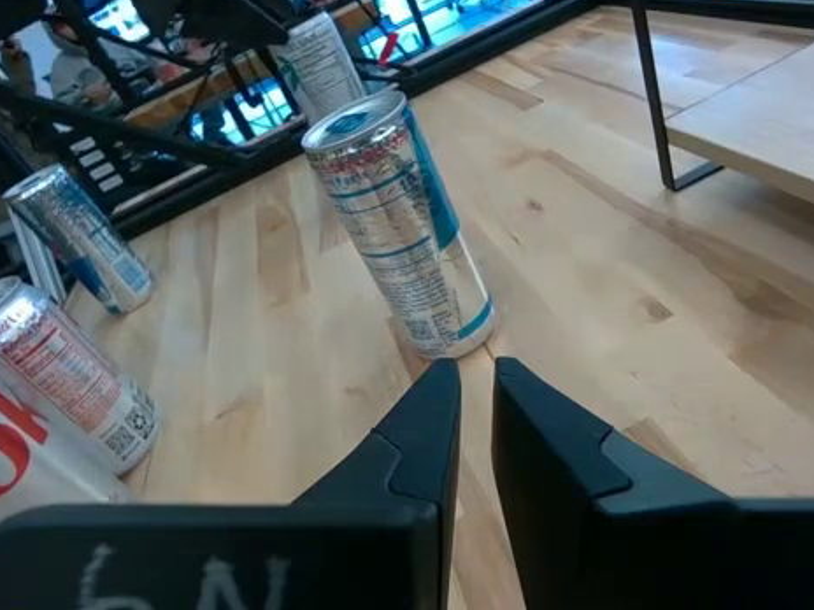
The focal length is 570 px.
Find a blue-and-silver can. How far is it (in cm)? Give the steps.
Location: (48, 198)
Endpoints: (61, 260), (106, 218)
Apparent size = sqrt((106 - 61)**2 + (260 - 218)**2) = 62 px
Actual size ~ 5.2 cm
Depth = focal length * actual size / apparent size = 570 * 5.2 / 62 = 47.8 cm
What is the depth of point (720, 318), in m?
0.251
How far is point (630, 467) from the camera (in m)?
0.065
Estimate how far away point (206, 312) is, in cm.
44.9
